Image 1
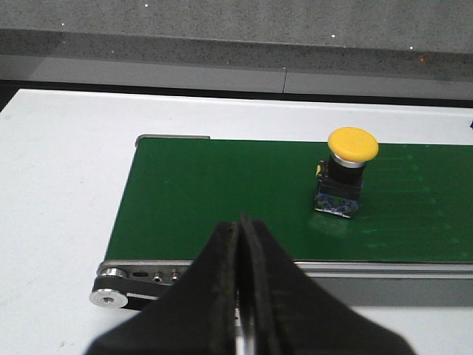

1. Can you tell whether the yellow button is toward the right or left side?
Right.
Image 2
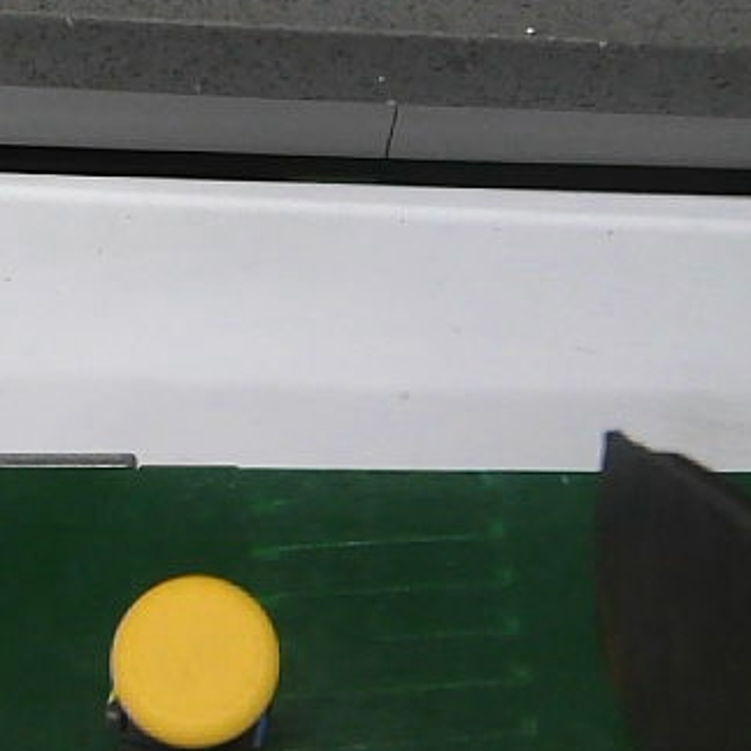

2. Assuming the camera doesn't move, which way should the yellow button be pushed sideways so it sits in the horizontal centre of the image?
Right.
